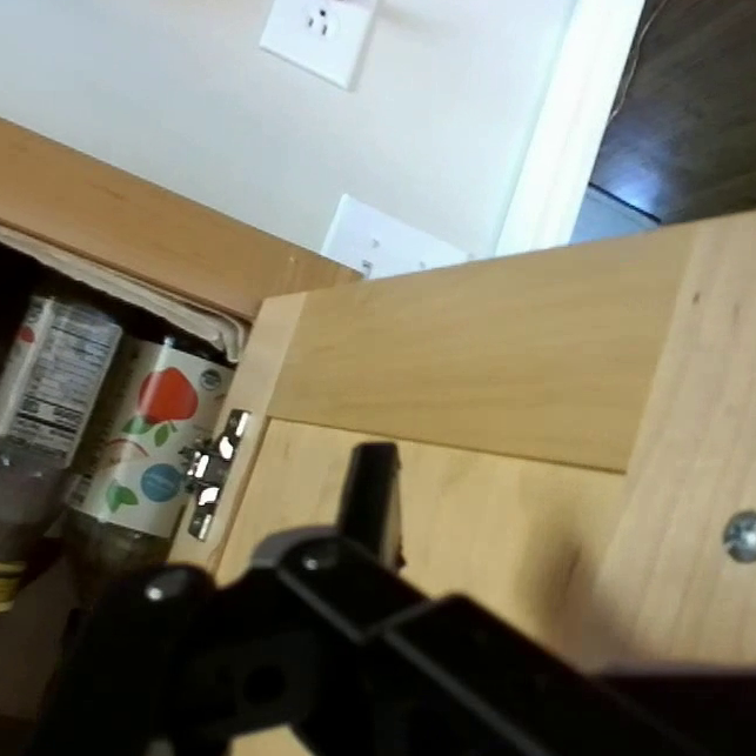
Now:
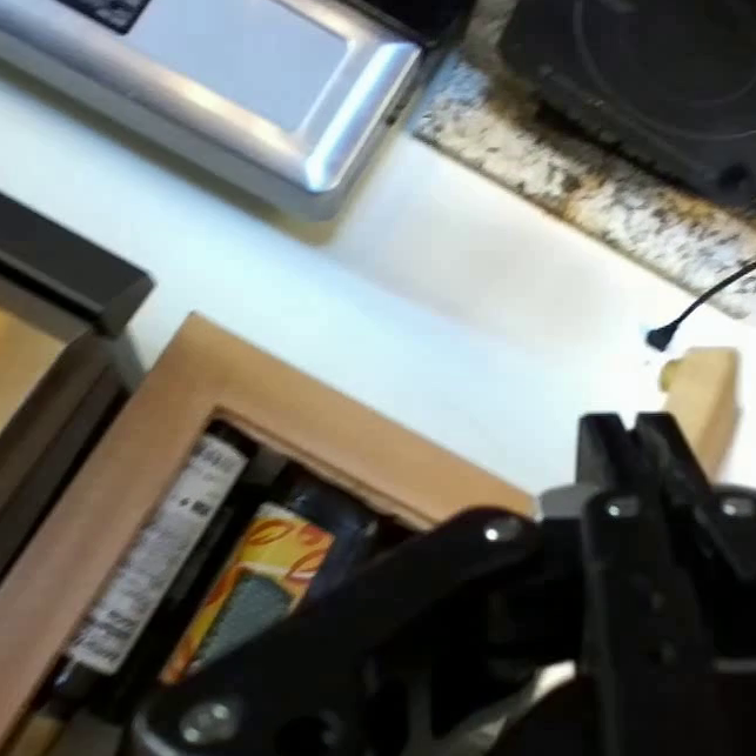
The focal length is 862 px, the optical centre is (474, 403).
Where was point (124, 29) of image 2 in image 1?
out of view
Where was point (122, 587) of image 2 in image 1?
out of view
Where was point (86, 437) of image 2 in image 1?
out of view
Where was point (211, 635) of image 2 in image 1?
out of view
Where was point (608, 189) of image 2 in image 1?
out of view
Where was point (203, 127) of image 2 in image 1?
out of view
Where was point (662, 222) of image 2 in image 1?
out of view
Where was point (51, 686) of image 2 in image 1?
out of view
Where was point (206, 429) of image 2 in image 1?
out of view
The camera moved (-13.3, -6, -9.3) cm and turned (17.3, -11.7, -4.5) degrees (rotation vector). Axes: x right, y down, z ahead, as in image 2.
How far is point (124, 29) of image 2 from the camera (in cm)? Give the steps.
Same point in image 1: out of view, so can't triangulate
Estimated depth: about 73.2 cm
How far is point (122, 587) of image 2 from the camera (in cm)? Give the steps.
Same point in image 1: out of view, so can't triangulate
Estimated depth: about 48.8 cm
